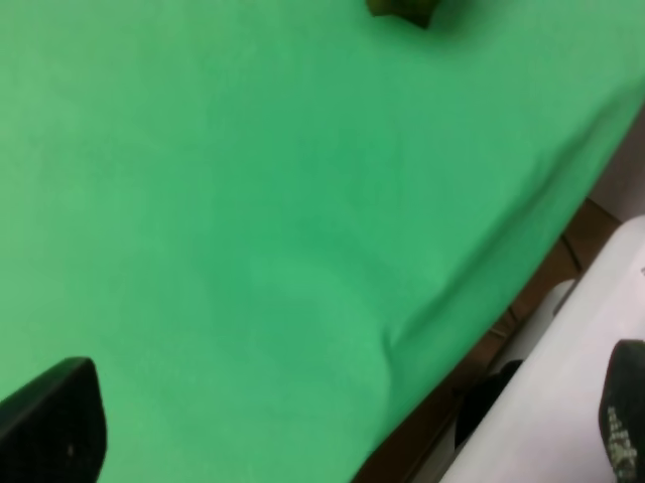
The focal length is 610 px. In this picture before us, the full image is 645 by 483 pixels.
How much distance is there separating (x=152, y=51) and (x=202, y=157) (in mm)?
113

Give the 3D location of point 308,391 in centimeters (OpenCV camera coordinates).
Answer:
(-0.7, 8.8, 34.9)

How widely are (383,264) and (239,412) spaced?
0.408 feet

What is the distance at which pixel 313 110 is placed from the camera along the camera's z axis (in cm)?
44.1

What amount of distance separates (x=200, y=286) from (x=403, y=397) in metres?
0.139

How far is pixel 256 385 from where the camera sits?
34.9cm

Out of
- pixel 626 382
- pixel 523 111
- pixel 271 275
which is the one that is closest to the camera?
pixel 626 382

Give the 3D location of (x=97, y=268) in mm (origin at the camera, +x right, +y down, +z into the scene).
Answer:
(-138, 19, 381)

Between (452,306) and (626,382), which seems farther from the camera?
(452,306)

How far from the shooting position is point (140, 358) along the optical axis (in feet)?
1.163

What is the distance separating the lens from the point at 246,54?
1.531ft

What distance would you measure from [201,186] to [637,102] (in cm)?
31.8

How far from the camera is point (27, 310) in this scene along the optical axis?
36.8cm

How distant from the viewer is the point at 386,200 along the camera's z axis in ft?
1.331

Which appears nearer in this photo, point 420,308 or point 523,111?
point 420,308

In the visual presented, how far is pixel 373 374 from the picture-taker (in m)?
0.354

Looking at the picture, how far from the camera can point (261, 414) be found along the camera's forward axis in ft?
1.123

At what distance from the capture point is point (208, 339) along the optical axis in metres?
0.361

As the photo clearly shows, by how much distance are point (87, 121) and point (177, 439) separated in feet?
0.776

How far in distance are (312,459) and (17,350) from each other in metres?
0.181

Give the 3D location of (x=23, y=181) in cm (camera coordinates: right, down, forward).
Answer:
(-19.9, -3.8, 41.3)

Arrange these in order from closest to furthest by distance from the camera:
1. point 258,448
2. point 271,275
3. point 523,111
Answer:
1. point 258,448
2. point 271,275
3. point 523,111

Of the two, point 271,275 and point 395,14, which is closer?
point 271,275
